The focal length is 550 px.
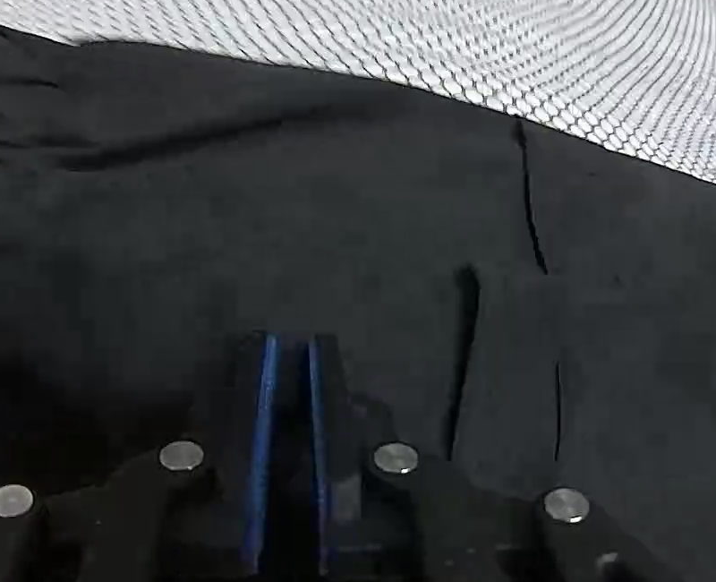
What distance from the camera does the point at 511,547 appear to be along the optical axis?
0.230 ft

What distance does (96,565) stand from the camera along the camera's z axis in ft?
0.18

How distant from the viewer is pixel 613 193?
0.802 feet

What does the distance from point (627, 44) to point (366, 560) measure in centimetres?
44.3

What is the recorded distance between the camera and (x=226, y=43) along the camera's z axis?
253 millimetres

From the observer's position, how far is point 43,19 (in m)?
0.23

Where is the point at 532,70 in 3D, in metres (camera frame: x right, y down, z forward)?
(0.113, -0.134, 0.314)

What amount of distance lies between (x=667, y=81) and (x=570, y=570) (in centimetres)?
42.4

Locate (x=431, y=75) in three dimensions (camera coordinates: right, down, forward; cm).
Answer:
(4.2, -11.6, 28.3)

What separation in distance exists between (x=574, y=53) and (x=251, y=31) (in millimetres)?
226

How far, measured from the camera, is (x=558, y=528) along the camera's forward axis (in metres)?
0.07

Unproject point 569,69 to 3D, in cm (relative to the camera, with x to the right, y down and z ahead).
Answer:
(14.5, -14.2, 32.8)

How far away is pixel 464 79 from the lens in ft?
0.95

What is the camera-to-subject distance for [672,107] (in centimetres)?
34.9

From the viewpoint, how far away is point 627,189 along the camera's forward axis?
0.817 feet
